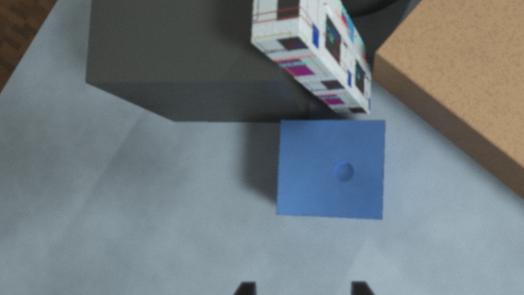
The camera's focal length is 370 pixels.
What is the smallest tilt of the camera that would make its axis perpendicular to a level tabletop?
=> about 17°
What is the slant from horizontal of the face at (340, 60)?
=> about 77°
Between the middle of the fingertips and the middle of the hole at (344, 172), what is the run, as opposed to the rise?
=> about 4 cm
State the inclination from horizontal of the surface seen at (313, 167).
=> about 0°
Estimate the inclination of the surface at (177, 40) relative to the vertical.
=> about 90°
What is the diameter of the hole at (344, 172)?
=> about 1 cm
